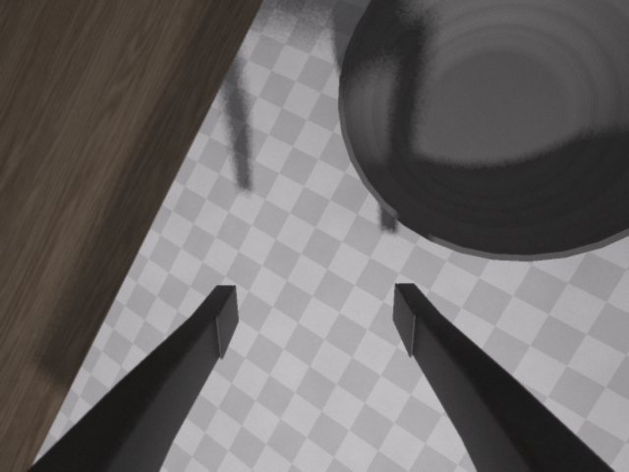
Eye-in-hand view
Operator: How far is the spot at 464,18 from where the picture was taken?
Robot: 18.7 cm
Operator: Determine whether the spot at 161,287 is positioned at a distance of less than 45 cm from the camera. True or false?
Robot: true
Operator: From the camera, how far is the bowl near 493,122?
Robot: 18.7 cm
